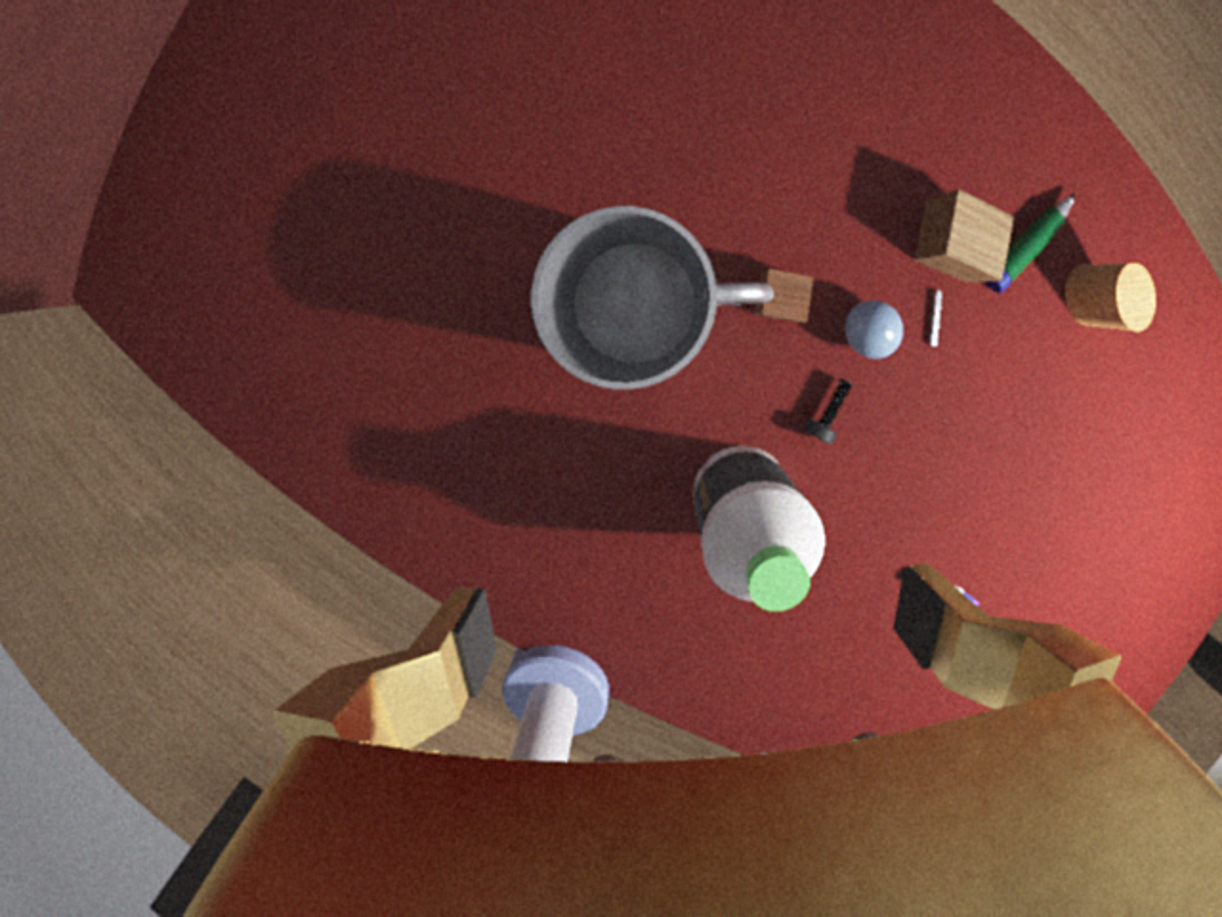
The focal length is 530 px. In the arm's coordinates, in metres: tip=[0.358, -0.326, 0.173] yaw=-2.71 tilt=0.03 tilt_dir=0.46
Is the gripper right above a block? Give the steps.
Block: pixel (785, 295)
Going straight down, the gripper lands at: (673, 413)
Offset right in the image ~ 0.072 m
Offset up in the image ~ 0.079 m
Image right, in the arm's axes = (cos(yaw), sin(yaw)) = (cos(-2.71), sin(-2.71)) = (-0.908, -0.418)
Image up, in the arm's axes = (-sin(yaw), cos(yaw)) = (0.418, -0.908)
Move = offset right * image right + offset up * image up = 0.072 * (-0.908, -0.418) + 0.079 * (0.418, -0.908) = (-0.032, -0.102) m
Goal = tip + move = (0.358, -0.326) + (-0.032, -0.102) = (0.326, -0.428) m
Length of the move = sqrt((-0.032)**2 + (-0.102)**2) = 0.107 m
Lined up (within 0.02 m)? 0.107 >= 0.02, so no
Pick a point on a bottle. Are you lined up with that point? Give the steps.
Bottle: pixel (757, 528)
Going straight down, the gripper lands at: (673, 413)
Offset right in the image ~ 0.038 m
Offset up in the image ~ -0.039 m
Image right, in the arm's axes = (cos(yaw), sin(yaw)) = (cos(-2.71), sin(-2.71)) = (-0.908, -0.418)
Image up, in the arm's axes = (-sin(yaw), cos(yaw)) = (0.418, -0.908)
Move = offset right * image right + offset up * image up = 0.038 * (-0.908, -0.418) + (-0.039) * (0.418, -0.908) = (-0.051, 0.020) m
Goal = tip + move = (0.358, -0.326) + (-0.051, 0.020) = (0.307, -0.306) m
Length of the move = sqrt((-0.051)**2 + 0.020**2) = 0.055 m
Lined up (within 0.02 m)? 0.055 >= 0.02, so no
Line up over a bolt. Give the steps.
Bolt: pixel (829, 413)
Going straight down, the gripper lands at: (673, 413)
Offset right in the image ~ 0.106 m
Offset up in the image ~ 0.001 m
Image right, in the arm's axes = (cos(yaw), sin(yaw)) = (cos(-2.71), sin(-2.71)) = (-0.908, -0.418)
Image up, in the arm's axes = (-sin(yaw), cos(yaw)) = (0.418, -0.908)
Move = offset right * image right + offset up * image up = 0.106 * (-0.908, -0.418) + 0.001 * (0.418, -0.908) = (-0.096, -0.045) m
Goal = tip + move = (0.358, -0.326) + (-0.096, -0.045) = (0.262, -0.371) m
Length of the move = sqrt((-0.096)**2 + (-0.045)**2) = 0.106 m
Already lined up (within 0.02 m)? 0.106 >= 0.02, so no
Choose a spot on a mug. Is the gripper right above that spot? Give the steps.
Mug: pixel (629, 297)
Going straight down, the gripper lands at: (673, 413)
Offset right in the image ~ -0.027 m
Offset up in the image ~ 0.081 m
Image right, in the arm's axes = (cos(yaw), sin(yaw)) = (cos(-2.71), sin(-2.71)) = (-0.908, -0.418)
Image up, in the arm's axes = (-sin(yaw), cos(yaw)) = (0.418, -0.908)
Move = offset right * image right + offset up * image up = -0.027 * (-0.908, -0.418) + 0.081 * (0.418, -0.908) = (0.058, -0.062) m
Goal = tip + move = (0.358, -0.326) + (0.058, -0.062) = (0.416, -0.388) m
Length of the move = sqrt(0.058**2 + (-0.062)**2) = 0.085 m
Lined up (within 0.02 m)? 0.085 >= 0.02, so no
